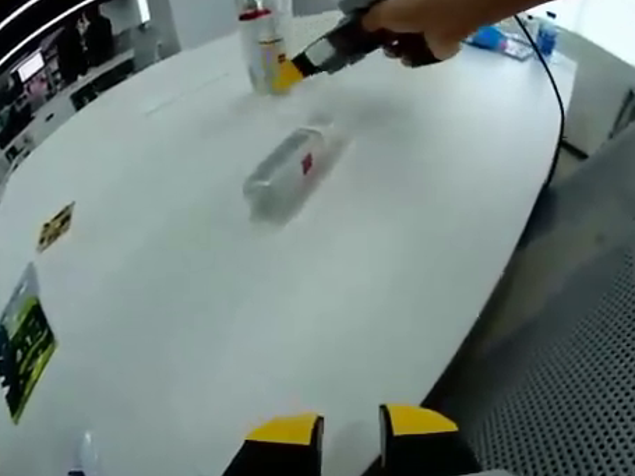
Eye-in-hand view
1. Work out how far the spot at (437, 170) is from the camera's viewpoint. (Unit: inches) Number only.
9.7
2. Find the depth of the spot at (571, 131). (Unit: inches) Number only.
59.0
3. Is the spot at (531, 71) or is the spot at (285, 147) the farther one from the camera?
spot at (531, 71)
4. What's the distance to the spot at (342, 57) from the camera position, in inches? Number only.
10.4
5. What distance is there between the spot at (437, 170) and the spot at (531, 71), in inches? Number only.
25.3
6. Of the spot at (106, 239) and the spot at (124, 381), which has the smaller depth?
spot at (124, 381)
